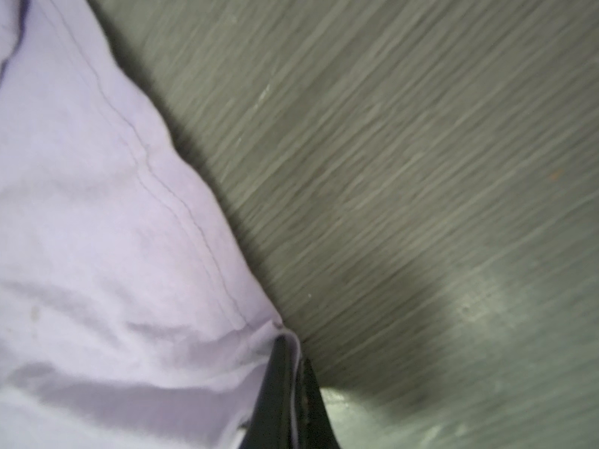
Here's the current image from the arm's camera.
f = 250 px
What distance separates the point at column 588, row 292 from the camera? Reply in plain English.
Relative to the camera, the point at column 588, row 292 sits at a depth of 2.6 inches.
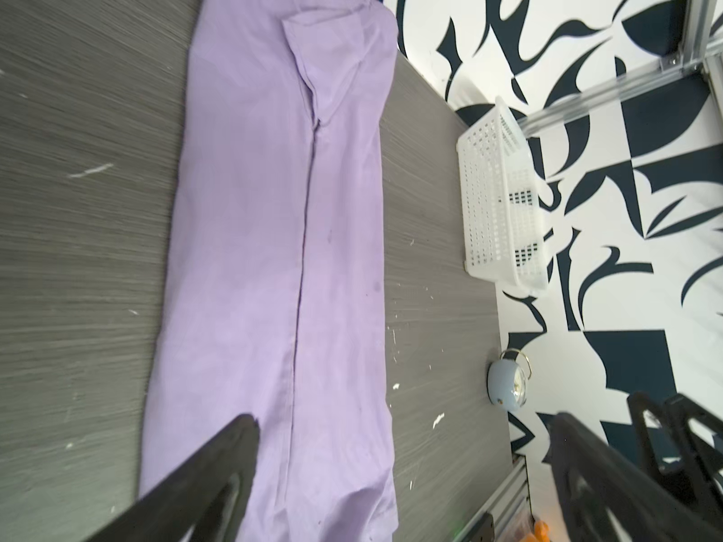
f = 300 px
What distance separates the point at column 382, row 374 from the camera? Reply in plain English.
Relative to the camera, the point at column 382, row 374 sits at a depth of 14.6 inches.
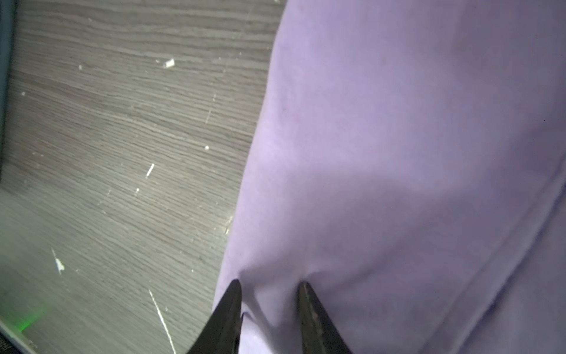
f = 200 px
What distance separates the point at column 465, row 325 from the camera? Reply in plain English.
Relative to the camera, the point at column 465, row 325 sits at a depth of 3.0 inches.
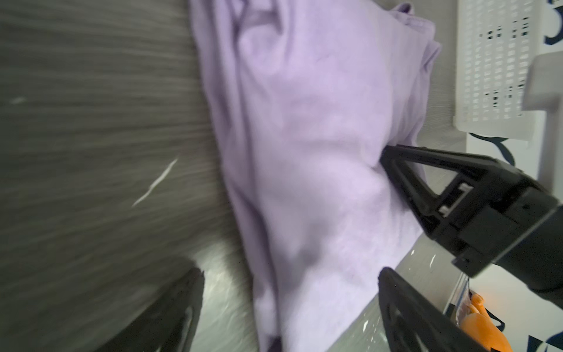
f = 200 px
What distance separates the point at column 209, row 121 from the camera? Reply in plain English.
Relative to the camera, the point at column 209, row 121 sits at a depth of 3.8 inches.
